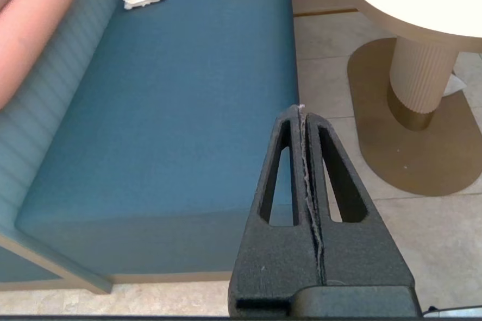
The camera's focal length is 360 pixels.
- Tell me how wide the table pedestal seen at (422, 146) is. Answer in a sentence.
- Width-wise, the table pedestal seen at (422, 146) comes in at 412 mm.
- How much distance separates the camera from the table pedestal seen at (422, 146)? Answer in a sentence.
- The distance from the camera to the table pedestal seen at (422, 146) is 1154 mm.
